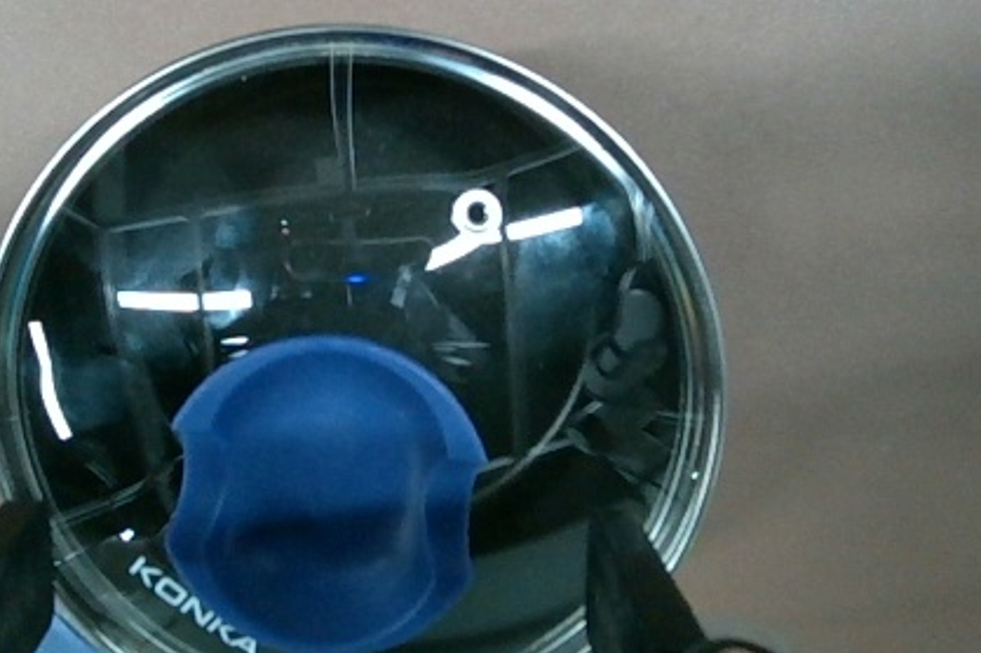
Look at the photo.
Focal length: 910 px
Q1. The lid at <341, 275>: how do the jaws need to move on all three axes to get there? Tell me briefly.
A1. It needs 0.3cm to the right, 4.7cm up and 3.1cm forward.

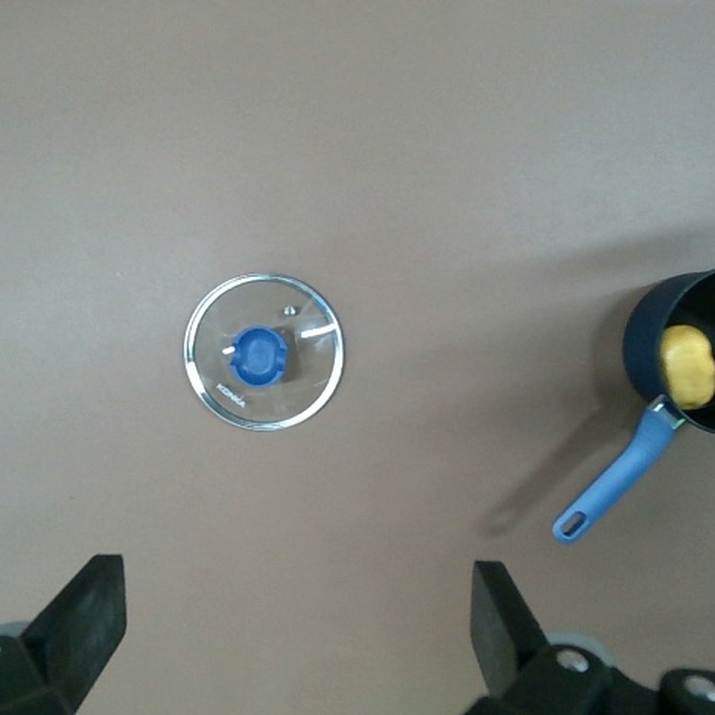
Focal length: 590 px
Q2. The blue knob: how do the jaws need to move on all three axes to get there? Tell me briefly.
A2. It needs 6.8cm to the left, 3.5cm up and 43.6cm forward.

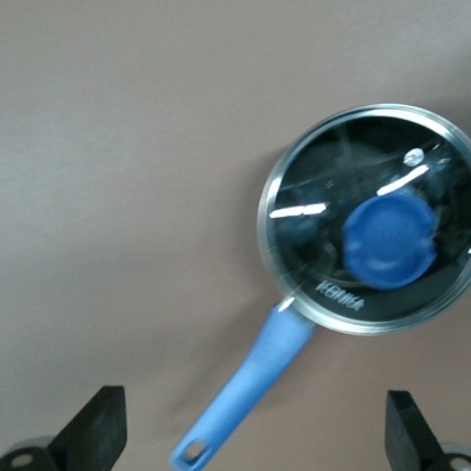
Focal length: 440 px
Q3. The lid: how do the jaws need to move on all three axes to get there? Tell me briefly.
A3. It needs 7.0cm to the right, 7.5cm up and 12.3cm forward.

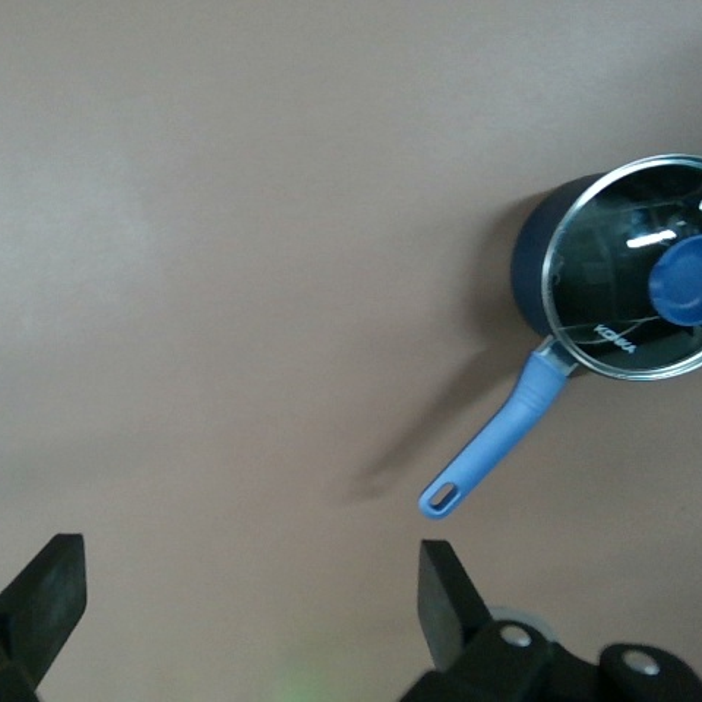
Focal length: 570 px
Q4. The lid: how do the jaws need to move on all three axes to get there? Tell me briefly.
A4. It needs 27.7cm to the right, 11.5cm up and 26.3cm forward.

